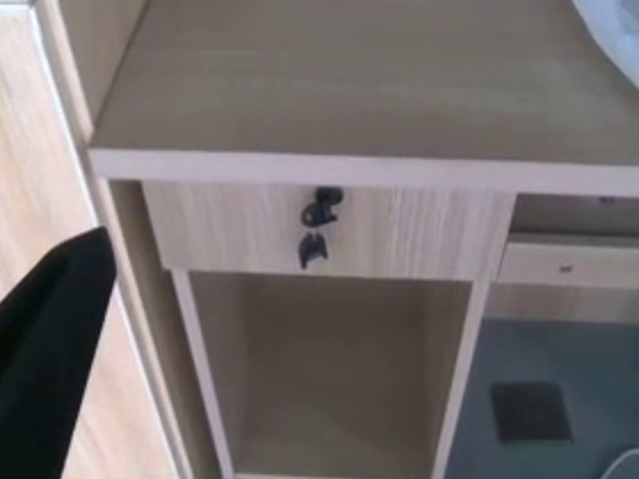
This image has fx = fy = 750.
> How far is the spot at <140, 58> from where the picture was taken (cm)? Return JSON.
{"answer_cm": 55.6}
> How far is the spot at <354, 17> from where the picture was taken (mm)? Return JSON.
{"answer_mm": 597}
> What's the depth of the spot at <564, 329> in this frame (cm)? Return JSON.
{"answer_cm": 111.0}
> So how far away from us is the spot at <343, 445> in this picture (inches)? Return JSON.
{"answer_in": 34.7}
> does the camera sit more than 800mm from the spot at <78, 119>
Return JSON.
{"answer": false}
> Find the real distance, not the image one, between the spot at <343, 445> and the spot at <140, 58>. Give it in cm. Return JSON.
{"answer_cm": 52.1}
